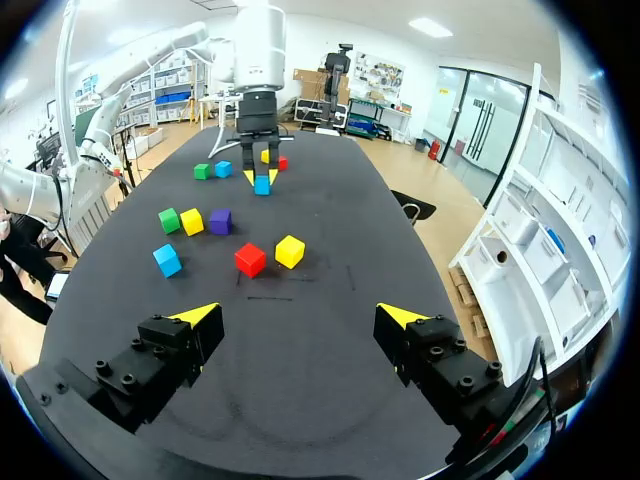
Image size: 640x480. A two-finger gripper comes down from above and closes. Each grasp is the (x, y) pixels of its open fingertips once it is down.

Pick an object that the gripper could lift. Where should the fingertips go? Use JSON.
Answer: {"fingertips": [[266, 247], [314, 263]]}

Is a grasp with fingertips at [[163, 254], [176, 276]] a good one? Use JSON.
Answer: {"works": true}

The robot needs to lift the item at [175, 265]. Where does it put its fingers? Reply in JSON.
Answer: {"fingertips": [[147, 272], [192, 256]]}

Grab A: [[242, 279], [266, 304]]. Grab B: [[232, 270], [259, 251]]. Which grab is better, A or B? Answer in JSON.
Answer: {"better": "B", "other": "misses"}

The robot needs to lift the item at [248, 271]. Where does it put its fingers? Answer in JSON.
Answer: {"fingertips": [[235, 279], [266, 251]]}

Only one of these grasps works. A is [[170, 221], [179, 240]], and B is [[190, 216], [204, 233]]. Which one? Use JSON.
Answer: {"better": "B", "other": "misses"}

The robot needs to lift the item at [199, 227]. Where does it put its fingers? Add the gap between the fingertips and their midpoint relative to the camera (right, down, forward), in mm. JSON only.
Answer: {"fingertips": [[174, 236], [210, 217]], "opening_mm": 75, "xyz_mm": [-195, -11, 327]}

